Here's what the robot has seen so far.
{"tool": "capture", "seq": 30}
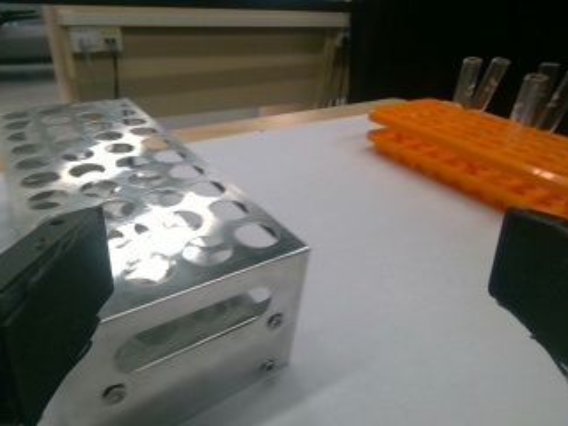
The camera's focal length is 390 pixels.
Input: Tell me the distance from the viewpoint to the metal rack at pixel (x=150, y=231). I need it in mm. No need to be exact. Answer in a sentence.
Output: That's 158 mm.
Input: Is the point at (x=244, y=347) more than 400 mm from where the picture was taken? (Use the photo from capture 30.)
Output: nope
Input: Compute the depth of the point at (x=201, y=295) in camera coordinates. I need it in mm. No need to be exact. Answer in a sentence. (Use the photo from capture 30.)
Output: It's 137 mm away.
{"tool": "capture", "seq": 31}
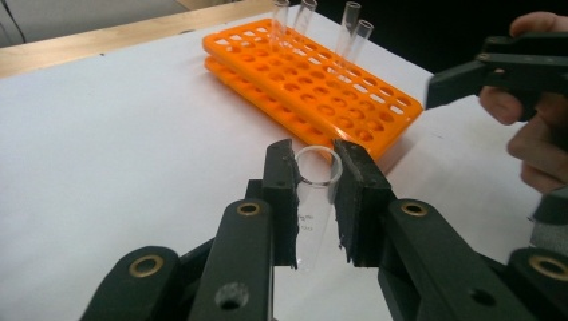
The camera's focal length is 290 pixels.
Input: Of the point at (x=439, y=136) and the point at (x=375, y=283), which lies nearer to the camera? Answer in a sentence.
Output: It looks like the point at (x=375, y=283) is nearer.
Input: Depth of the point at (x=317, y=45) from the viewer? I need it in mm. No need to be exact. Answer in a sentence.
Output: The depth is 373 mm.
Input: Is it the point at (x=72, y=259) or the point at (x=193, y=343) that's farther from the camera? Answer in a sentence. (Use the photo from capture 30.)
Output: The farther one is the point at (x=193, y=343).
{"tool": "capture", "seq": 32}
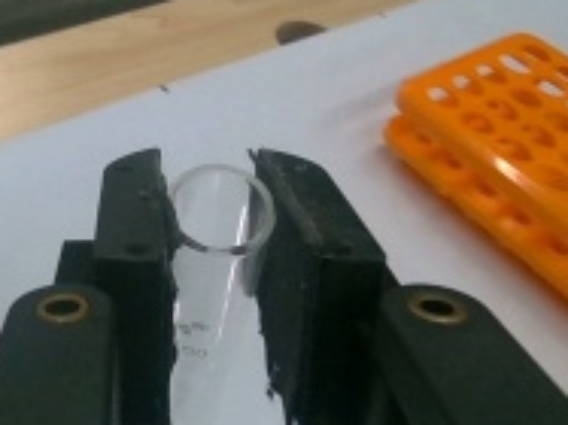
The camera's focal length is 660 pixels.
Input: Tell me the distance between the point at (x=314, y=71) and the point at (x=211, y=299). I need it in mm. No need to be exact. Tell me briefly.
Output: Just about 368 mm.
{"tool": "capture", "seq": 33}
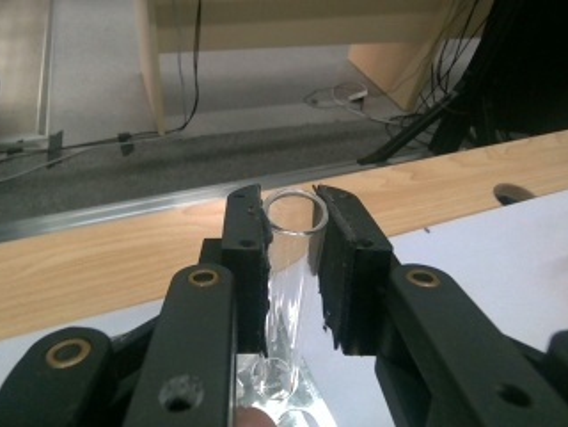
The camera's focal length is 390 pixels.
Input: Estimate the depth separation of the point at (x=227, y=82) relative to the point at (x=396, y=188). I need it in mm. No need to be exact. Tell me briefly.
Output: About 1465 mm further away.
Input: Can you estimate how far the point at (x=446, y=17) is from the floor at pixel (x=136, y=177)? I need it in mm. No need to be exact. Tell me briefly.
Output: ~1390 mm
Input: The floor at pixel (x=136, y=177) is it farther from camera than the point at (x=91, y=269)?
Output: yep
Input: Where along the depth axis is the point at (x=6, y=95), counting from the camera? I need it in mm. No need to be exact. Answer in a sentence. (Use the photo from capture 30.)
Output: It's about 2820 mm away.
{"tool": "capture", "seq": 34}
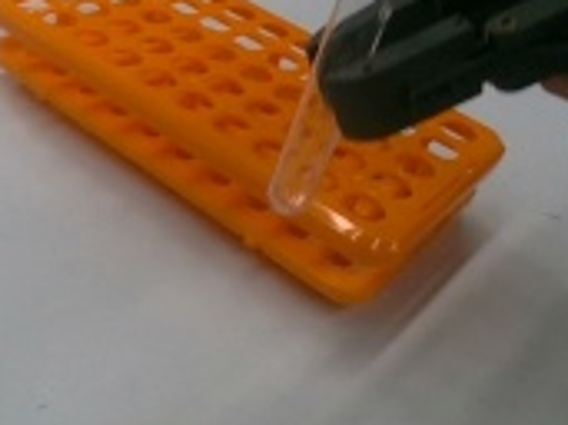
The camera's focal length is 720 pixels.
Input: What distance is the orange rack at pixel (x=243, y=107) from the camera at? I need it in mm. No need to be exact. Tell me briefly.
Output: Maybe 323 mm.
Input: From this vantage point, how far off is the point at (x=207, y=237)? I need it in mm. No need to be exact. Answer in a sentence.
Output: It's 326 mm away.
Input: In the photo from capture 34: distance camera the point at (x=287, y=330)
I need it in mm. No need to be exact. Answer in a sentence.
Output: I'd estimate 295 mm.
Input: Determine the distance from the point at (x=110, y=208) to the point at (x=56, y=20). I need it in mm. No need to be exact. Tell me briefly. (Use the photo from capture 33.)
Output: Around 1790 mm.
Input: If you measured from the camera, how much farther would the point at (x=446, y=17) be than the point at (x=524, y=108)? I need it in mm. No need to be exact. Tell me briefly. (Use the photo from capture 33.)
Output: by 288 mm
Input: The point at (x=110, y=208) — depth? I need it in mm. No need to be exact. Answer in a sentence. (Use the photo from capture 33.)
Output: That's 1178 mm.
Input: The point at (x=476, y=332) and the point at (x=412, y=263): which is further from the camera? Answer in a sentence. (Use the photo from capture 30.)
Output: I'd go with the point at (x=412, y=263).
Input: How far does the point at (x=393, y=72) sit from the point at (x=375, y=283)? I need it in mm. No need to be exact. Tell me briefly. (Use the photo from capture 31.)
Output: Straight line: 345 mm.
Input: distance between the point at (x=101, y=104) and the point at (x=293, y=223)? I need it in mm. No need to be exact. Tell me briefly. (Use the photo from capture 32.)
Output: approx 342 mm
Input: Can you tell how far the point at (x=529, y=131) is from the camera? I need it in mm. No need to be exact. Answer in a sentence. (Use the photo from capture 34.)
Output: The camera is 471 mm from the point at (x=529, y=131).
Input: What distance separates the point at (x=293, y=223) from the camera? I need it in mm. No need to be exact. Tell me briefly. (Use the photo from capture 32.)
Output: 87 mm.
